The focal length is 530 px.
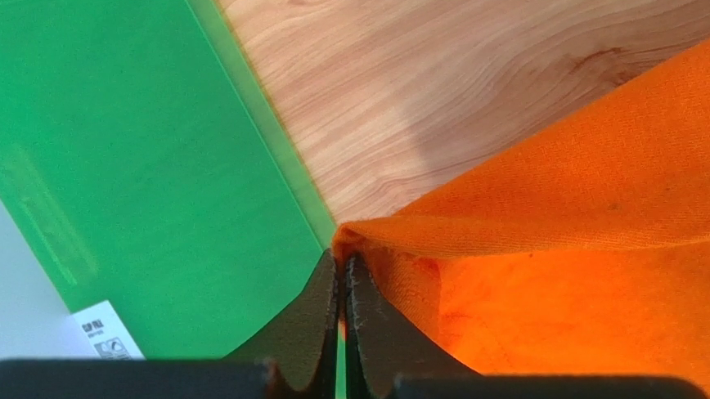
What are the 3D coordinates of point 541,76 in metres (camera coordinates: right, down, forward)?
(0.057, -0.038, 0.164)

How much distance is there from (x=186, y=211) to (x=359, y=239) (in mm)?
159

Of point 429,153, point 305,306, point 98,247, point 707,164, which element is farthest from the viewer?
point 98,247

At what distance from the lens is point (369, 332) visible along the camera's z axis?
0.09m

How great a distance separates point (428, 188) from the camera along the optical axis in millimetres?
200

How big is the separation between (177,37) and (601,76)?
0.17 meters

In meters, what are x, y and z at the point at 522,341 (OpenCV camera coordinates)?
(0.062, 0.053, 0.199)

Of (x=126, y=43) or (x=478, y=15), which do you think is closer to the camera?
(x=478, y=15)

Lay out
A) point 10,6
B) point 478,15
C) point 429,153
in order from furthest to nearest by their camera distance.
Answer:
point 10,6 → point 429,153 → point 478,15

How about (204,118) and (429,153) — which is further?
(204,118)

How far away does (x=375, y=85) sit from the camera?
0.636 feet

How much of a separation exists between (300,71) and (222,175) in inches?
2.82

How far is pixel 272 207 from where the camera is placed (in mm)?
243

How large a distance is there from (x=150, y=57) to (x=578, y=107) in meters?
0.19

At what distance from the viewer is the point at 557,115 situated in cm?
16.6

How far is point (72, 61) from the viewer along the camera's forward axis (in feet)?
0.90

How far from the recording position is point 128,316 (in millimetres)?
340

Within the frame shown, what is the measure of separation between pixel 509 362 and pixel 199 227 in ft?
0.54

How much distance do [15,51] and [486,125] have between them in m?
0.27

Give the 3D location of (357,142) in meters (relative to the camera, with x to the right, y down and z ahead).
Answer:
(0.001, -0.022, 0.208)

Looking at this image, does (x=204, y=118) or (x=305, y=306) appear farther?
(x=204, y=118)

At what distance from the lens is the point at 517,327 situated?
0.20 meters

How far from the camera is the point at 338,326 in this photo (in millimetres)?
96
